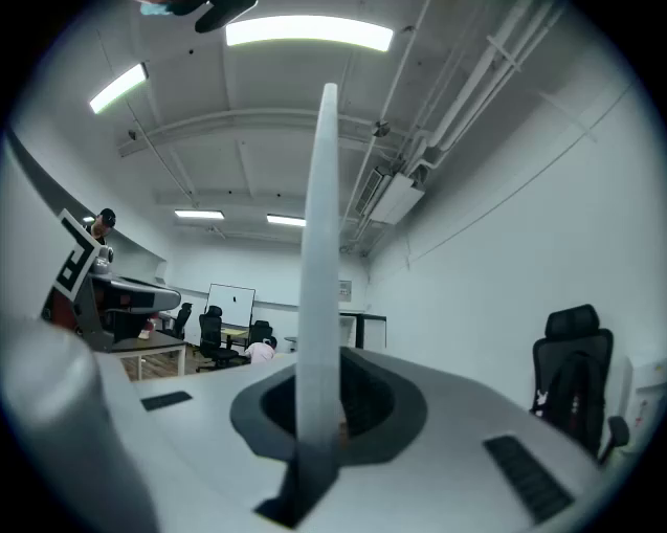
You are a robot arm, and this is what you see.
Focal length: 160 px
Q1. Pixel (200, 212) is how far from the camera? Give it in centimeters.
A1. 245.3 cm.

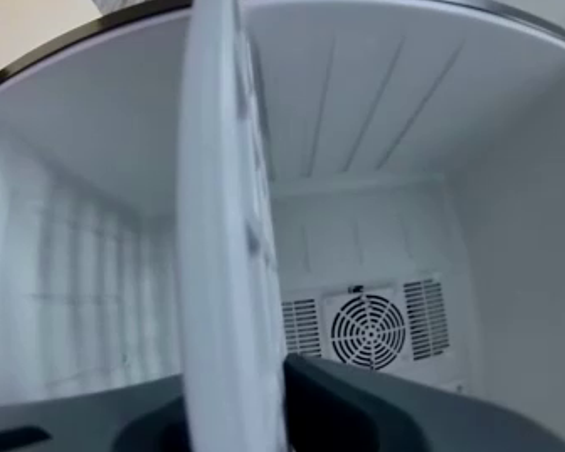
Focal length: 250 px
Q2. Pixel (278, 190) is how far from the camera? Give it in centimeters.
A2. 28.1 cm.

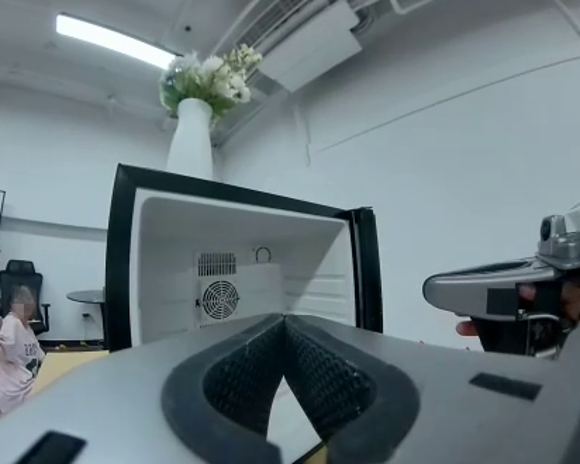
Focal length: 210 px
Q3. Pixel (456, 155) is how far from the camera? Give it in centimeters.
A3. 121.4 cm.

